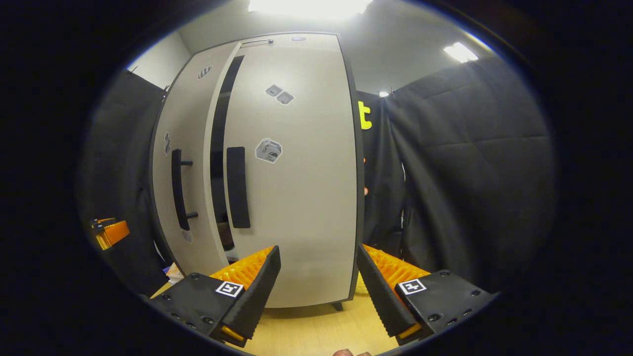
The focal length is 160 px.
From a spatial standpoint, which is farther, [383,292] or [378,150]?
[378,150]

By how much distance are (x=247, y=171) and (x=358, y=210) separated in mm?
217

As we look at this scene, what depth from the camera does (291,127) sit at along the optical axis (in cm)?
24.8

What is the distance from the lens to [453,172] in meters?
0.611

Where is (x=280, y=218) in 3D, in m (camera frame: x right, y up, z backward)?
(-0.061, -0.068, -0.249)

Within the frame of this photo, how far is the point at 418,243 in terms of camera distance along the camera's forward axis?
2.661ft

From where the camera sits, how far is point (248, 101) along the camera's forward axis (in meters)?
0.219

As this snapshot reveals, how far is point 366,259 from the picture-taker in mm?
113

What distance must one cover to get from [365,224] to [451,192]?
671 mm

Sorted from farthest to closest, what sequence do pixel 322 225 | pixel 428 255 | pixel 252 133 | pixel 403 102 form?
pixel 403 102 > pixel 428 255 > pixel 322 225 > pixel 252 133

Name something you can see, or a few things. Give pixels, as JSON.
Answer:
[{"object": "table", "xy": [316, 331]}]

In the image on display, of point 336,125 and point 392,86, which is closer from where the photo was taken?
point 336,125

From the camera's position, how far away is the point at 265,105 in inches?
9.08

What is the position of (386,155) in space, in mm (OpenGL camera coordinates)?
(542, 237, -1135)

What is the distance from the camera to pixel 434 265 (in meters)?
0.612

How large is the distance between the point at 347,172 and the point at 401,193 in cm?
92.5

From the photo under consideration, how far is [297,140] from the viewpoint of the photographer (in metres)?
0.253

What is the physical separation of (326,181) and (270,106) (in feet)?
0.589
